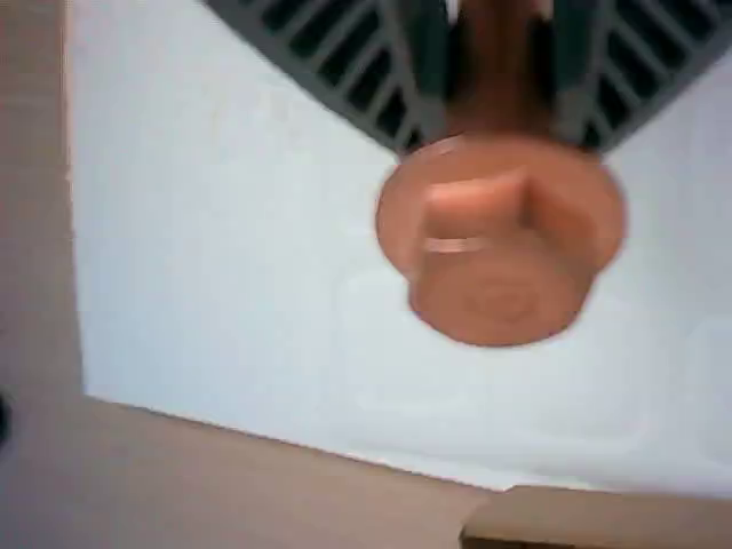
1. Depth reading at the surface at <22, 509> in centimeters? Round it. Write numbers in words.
twenty-six centimetres
